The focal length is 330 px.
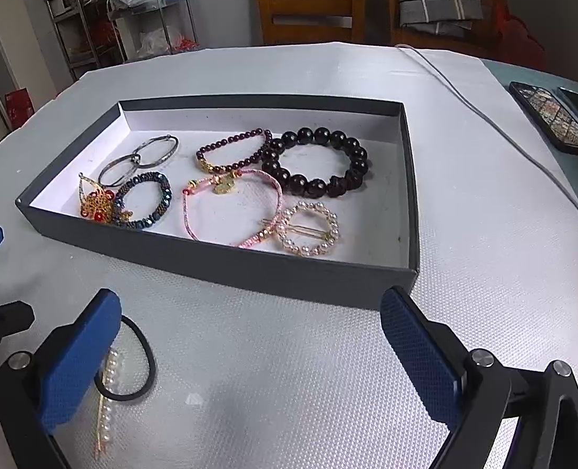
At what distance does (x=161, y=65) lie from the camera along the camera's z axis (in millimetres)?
495

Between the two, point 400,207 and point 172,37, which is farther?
point 172,37

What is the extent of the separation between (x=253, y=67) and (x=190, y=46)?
2.799ft

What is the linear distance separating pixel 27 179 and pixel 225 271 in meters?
0.31

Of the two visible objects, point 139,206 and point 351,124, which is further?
point 351,124

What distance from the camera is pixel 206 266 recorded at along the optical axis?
17.6 centimetres

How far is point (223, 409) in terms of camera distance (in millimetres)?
140

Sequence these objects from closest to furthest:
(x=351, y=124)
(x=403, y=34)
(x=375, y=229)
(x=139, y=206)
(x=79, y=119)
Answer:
(x=375, y=229), (x=139, y=206), (x=351, y=124), (x=79, y=119), (x=403, y=34)

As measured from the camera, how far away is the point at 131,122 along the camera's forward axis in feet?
1.04

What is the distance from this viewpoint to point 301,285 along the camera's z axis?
16.7 centimetres

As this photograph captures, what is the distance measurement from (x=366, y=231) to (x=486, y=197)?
0.11 metres

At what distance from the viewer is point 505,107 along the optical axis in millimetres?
311

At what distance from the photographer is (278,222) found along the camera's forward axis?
8.36 inches

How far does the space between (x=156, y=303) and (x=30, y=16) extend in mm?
2610

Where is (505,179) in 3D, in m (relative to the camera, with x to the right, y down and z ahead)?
(0.189, -0.041, 0.232)

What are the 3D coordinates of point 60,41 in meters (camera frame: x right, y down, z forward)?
(-1.705, -1.447, 1.674)

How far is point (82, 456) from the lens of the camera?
0.374ft
